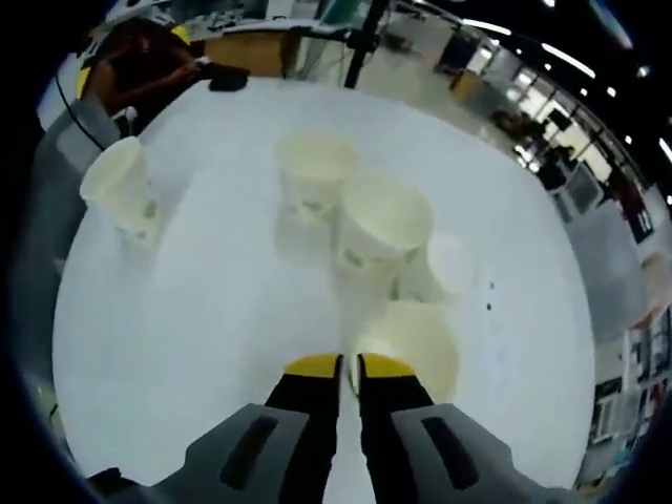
> In this image, which is closer: the spot at (302, 101) or the spot at (187, 413)?
The spot at (187, 413).
> which one is more distant the spot at (486, 118) or the spot at (396, 107)
The spot at (486, 118).
> What's the distance from my viewpoint to the spot at (332, 291) (inches)? Roughly is fine.
Approximately 8 inches.
> the camera and the spot at (213, 329) less than 3 inches apart?
Nope.
> Is the spot at (452, 168) more distant from the camera than 6 inches?
Yep.
> How far is the spot at (213, 329) from the spot at (187, 413) (inches)? Roughly is fine.
Approximately 3 inches.
> distance from the spot at (332, 291) to the spot at (452, 168) (inches)? Roughly is fine.
Approximately 13 inches.
> If you measured straight from the spot at (302, 101) to the spot at (486, 118) with a ruler, what would you get (inches)? Roughly is fine.
Approximately 208 inches.
